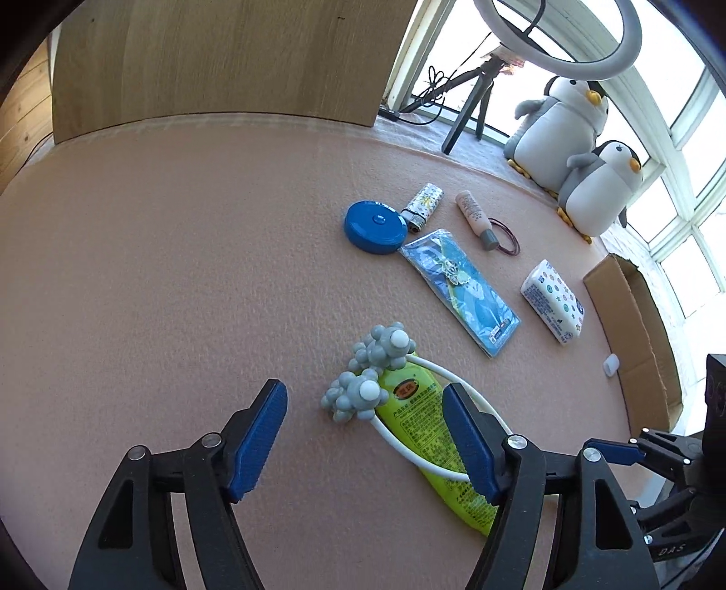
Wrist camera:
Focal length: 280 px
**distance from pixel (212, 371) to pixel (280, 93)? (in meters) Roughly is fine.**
0.34m.

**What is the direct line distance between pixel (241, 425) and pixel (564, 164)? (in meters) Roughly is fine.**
0.60m.

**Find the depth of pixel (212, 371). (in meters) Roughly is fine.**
0.13m.

